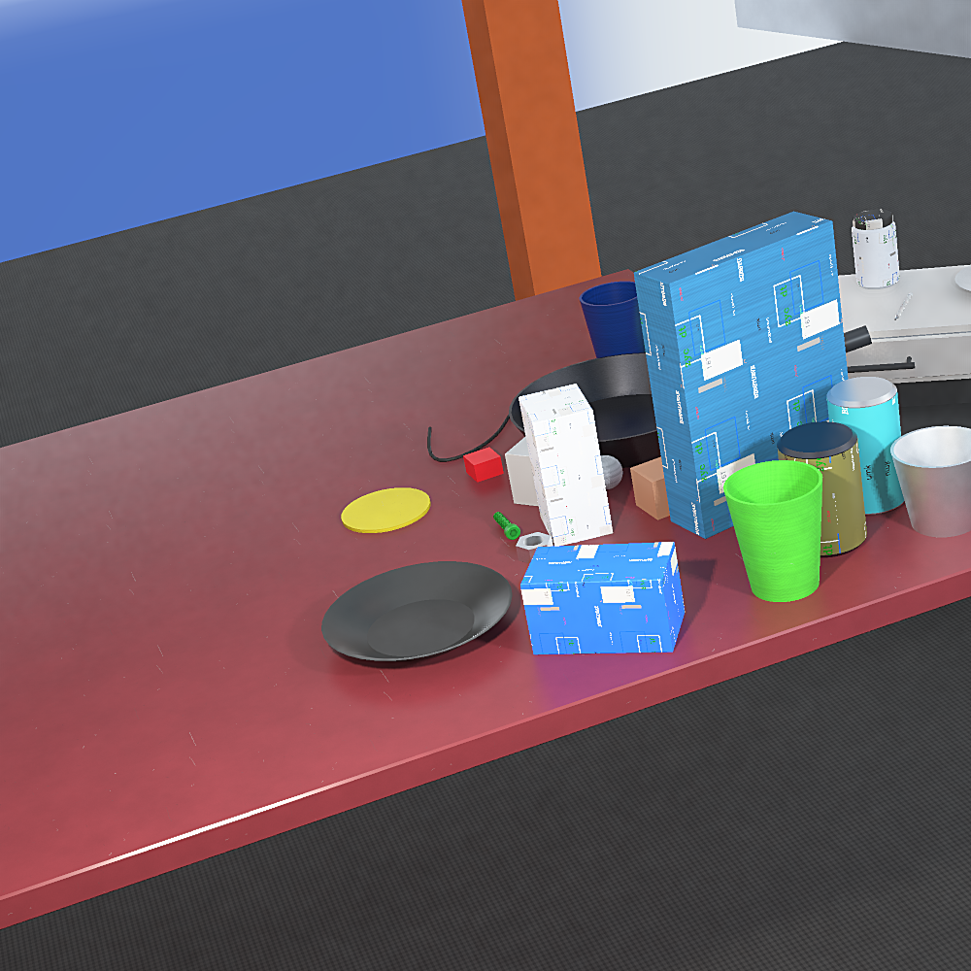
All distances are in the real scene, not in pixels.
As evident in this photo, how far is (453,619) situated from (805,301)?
45.7 centimetres

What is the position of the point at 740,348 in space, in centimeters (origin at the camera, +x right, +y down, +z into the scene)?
(24.2, -13.1, 173.6)

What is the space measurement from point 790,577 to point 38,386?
352.2 cm

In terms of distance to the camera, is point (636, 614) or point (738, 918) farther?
point (738, 918)

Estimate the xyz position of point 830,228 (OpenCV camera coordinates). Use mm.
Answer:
(331, -246, 1751)

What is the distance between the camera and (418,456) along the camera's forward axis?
2.086 m

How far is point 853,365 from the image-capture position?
3.054 m

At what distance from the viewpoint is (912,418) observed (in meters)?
3.092

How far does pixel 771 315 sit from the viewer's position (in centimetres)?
174.4

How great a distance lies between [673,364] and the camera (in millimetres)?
1716

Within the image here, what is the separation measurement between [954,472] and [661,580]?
30.4 centimetres

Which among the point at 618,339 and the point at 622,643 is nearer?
the point at 622,643

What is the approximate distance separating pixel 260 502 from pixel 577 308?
59.4 centimetres

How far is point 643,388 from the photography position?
2124 millimetres

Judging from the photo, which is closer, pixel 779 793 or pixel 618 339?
pixel 618 339

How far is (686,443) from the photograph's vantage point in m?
1.749

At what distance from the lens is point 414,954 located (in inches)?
97.68

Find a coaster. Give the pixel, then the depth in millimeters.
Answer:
[385, 510], 1963 millimeters
